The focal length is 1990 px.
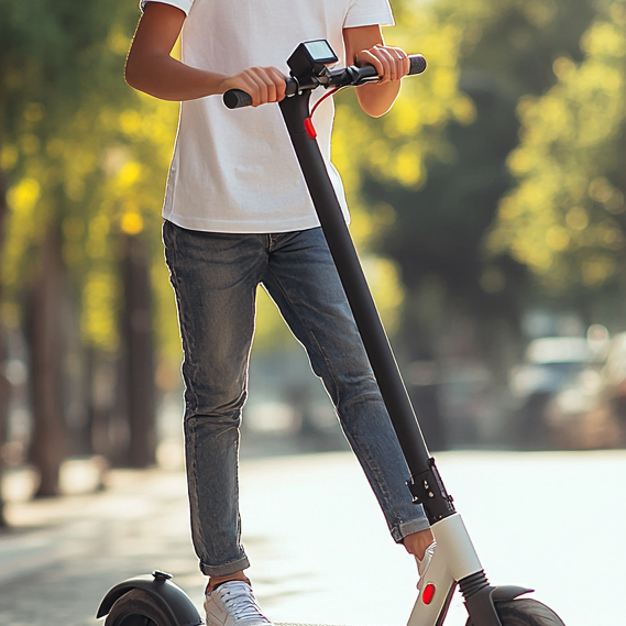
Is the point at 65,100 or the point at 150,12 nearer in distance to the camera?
the point at 150,12

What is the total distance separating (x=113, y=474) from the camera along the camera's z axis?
995 inches

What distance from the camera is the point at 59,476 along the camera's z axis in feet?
60.7

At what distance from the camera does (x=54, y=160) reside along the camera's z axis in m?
16.2

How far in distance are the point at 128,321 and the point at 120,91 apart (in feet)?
37.8

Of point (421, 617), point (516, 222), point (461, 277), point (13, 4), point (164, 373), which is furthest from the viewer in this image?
point (164, 373)

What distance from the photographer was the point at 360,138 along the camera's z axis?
23410 millimetres

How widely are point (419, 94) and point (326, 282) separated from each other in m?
20.5

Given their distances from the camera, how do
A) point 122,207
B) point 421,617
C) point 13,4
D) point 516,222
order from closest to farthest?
point 421,617
point 13,4
point 122,207
point 516,222

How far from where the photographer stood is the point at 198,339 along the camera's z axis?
5089 millimetres

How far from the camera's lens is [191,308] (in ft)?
16.6

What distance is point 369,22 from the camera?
5.20m

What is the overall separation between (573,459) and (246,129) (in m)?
15.2

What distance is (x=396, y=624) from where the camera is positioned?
6977mm

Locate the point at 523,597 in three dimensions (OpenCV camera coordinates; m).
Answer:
(0.49, 0.66, 4.66)

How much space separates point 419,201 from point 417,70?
45.5 meters

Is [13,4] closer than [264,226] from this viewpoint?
No

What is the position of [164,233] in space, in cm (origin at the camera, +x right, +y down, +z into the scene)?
(-38, -20, 511)

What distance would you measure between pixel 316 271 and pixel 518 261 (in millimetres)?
46510

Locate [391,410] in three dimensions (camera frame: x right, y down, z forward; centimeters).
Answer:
(19, 23, 478)

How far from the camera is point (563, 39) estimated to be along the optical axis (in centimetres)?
5243

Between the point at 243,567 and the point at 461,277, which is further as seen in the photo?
the point at 461,277

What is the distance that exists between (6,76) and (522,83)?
3895 centimetres
